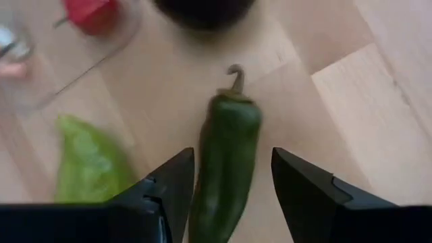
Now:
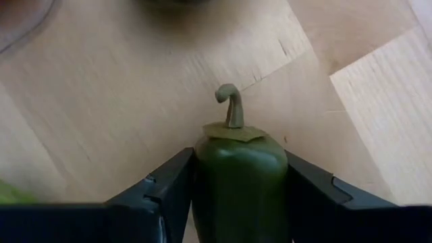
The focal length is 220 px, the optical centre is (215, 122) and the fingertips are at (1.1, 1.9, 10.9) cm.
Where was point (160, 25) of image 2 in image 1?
[200, 45]
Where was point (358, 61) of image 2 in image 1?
[331, 66]
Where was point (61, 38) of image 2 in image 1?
[137, 52]
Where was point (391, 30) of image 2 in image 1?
[354, 44]
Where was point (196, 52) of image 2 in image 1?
[222, 61]
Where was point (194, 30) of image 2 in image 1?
[221, 46]
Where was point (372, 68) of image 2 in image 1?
[341, 72]
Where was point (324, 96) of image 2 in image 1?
[306, 89]
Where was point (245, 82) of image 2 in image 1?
[253, 78]
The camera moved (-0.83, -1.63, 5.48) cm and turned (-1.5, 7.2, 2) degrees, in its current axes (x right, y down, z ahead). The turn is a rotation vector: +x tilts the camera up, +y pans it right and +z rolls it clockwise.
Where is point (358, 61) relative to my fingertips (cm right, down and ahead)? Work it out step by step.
Same point in image 1: (331, 66)
Lens distortion: small
Corrected for the turn = (331, 66) rotated by (1.5, -7.2, -2) degrees = (296, 60)
Parallax in x = 296 − 358 = -62 px
Pixels from centre = 296 − 215 = 81 px
Depth = (focal length × move right − pixels from centre × move ahead) / parallax = (220 × (-0.83) − 81 × 5.48) / (-62) = (-182.6 − 443.88) / (-62) = -626.48 / (-62) = 10.1 cm
Right of the camera = (x − centre x) × depth / focal length = (358 − 215) × 10.1 / 220 = 6.6 cm
Down from the camera = (y − centre y) × depth / focal length = (61 − 122) × 10.1 / 220 = -2.8 cm
Offset = (right, down, depth) − fingertips = (6.6, -2.8, 10.1) − (1.1, 1.9, 10.9) = (5.5, -4.7, -0.8) cm
Between the fingers? no
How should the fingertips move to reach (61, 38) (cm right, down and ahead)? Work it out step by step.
Same point in image 1: (137, 52)
Lens distortion: small
Corrected for the turn = (137, 52) rotated by (1.5, -7.2, -2) degrees = (101, 45)
Parallax in x = 101 − 61 = 40 px
Pixels from centre = 101 − 215 = -114 px
Depth = (focal length × move right − pixels from centre × move ahead) / parallax = (220 × (-0.83) − (-114) × 5.48) / 40 = (-182.6 − (-624.72)) / 40 = 442.12 / 40 = 11.1 cm
Right of the camera = (x − centre x) × depth / focal length = (61 − 215) × 11.1 / 220 = -7.8 cm
Down from the camera = (y − centre y) × depth / focal length = (38 − 122) × 11.1 / 220 = -4.2 cm
Offset = (right, down, depth) − fingertips = (-7.8, -4.2, 11.1) − (1.1, 1.9, 10.9) = (-8.9, -6.1, 0.2) cm
Between the fingers? no
